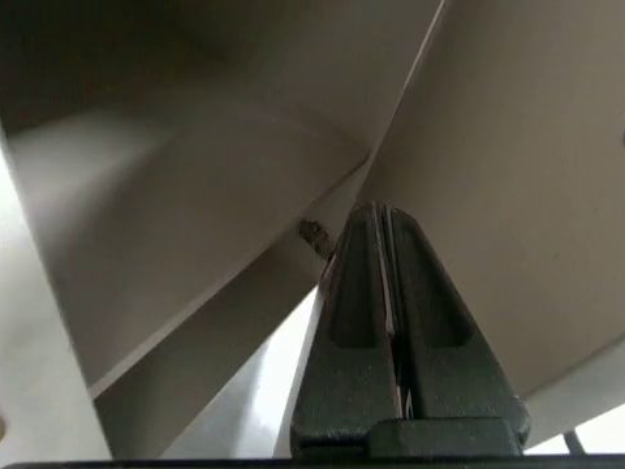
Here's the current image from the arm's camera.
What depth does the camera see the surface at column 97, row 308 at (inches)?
It's about 10.8 in away.
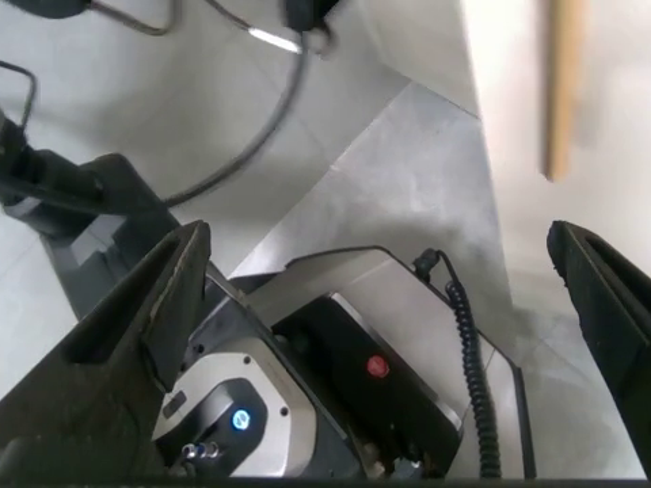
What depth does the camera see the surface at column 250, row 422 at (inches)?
It's about 17.8 in away.
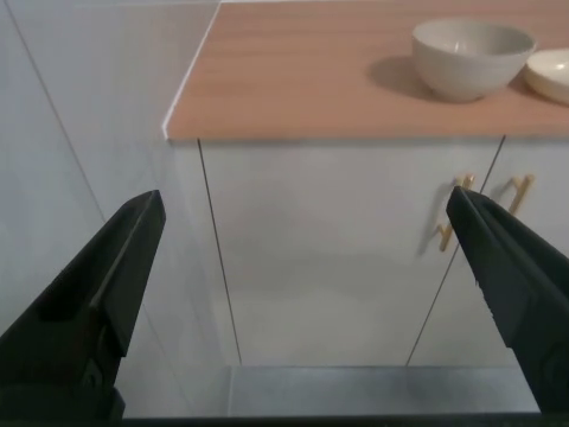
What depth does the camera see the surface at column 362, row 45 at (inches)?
It's about 23.2 in away.
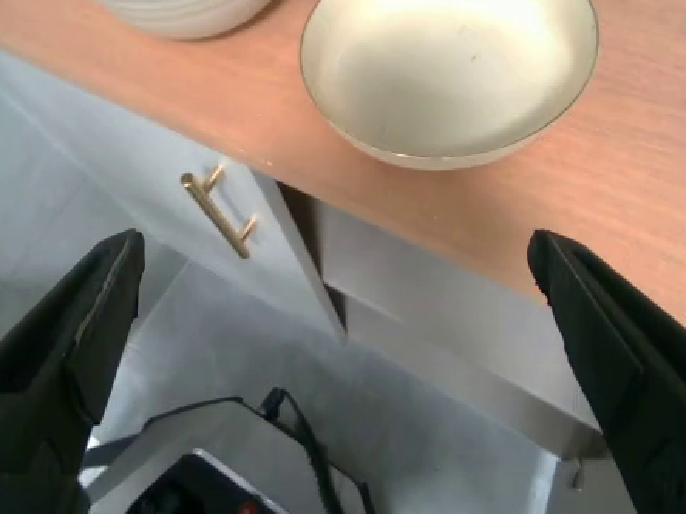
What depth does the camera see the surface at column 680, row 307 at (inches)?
It's about 8.8 in away.
